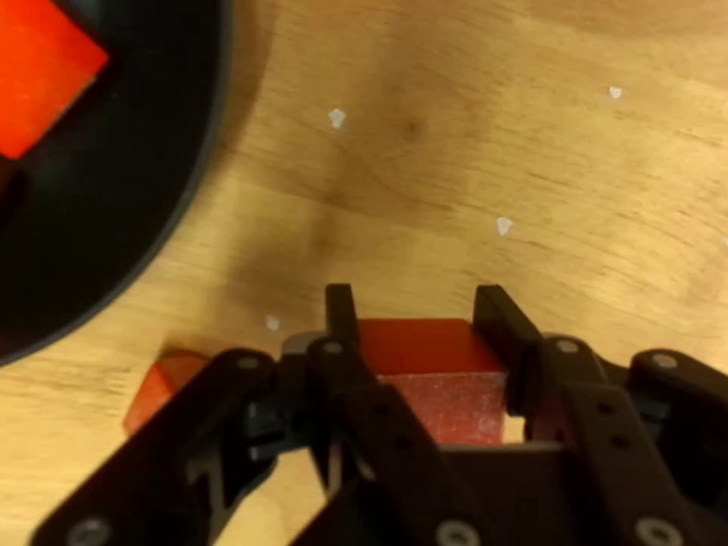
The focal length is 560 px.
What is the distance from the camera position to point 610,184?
21.1cm

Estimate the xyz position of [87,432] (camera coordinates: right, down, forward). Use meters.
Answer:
(-0.105, 0.061, 0.205)

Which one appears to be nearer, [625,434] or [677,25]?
[625,434]

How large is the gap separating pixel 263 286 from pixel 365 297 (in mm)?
38

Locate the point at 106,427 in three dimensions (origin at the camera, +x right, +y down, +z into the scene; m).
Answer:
(-0.098, 0.059, 0.205)

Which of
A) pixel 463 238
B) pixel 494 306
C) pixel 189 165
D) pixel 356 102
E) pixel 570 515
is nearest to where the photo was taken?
pixel 570 515

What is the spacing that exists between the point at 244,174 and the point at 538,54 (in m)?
0.10

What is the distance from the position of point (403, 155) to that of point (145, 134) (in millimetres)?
84

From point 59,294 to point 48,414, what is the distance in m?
0.09

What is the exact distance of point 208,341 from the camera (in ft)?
0.66

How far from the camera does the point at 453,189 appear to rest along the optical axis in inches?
7.87

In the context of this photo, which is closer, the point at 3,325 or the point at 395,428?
the point at 395,428

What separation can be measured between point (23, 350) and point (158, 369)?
59 mm

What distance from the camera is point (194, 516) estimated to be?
7.9cm

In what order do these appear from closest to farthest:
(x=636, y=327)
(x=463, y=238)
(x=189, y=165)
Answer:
1. (x=189, y=165)
2. (x=463, y=238)
3. (x=636, y=327)

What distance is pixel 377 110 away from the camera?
185 millimetres

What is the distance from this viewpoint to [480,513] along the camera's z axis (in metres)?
0.07

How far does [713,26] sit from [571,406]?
16.6 centimetres

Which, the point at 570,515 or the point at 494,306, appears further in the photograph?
the point at 494,306

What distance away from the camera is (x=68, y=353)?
0.633ft

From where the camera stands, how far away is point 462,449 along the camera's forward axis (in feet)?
0.32

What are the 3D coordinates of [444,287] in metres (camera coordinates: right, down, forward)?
(0.030, 0.005, 0.212)

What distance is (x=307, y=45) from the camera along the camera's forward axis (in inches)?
6.88
